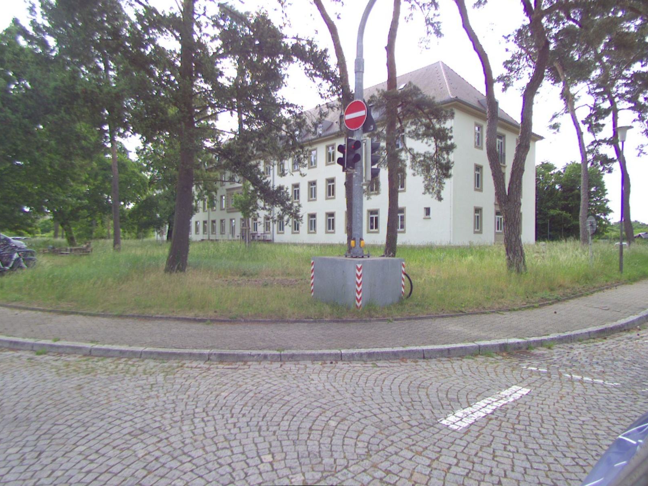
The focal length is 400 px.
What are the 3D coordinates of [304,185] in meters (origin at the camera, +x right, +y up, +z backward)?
(-2.26, 6.33, -45.53)

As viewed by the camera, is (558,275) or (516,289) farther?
(558,275)

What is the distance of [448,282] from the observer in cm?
1165

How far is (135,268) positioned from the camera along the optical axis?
41.2 feet

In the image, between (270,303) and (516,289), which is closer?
(270,303)

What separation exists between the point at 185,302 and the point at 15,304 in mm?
3740

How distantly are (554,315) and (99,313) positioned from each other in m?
8.80

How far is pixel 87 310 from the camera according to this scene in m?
7.55

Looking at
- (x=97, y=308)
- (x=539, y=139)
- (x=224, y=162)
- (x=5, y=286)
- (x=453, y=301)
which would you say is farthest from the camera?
(x=539, y=139)

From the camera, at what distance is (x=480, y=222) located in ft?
116

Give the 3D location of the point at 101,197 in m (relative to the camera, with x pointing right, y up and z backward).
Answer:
(-24.22, 4.82, -42.68)

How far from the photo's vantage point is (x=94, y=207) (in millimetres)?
42542

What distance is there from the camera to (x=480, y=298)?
9024 millimetres

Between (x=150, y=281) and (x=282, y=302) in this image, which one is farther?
(x=150, y=281)

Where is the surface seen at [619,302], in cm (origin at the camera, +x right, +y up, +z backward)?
(694, -135, -976)

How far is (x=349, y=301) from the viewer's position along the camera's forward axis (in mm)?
7782

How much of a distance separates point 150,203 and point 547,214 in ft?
238

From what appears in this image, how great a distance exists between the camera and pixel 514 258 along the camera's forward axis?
12.7 m

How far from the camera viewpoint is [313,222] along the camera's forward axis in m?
44.7

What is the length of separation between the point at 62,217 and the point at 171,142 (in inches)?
1460

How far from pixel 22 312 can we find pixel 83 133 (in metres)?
4.37

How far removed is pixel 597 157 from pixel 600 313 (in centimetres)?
1702

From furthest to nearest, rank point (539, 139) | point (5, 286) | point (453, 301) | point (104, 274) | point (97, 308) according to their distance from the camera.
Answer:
point (539, 139) > point (104, 274) > point (5, 286) > point (453, 301) > point (97, 308)
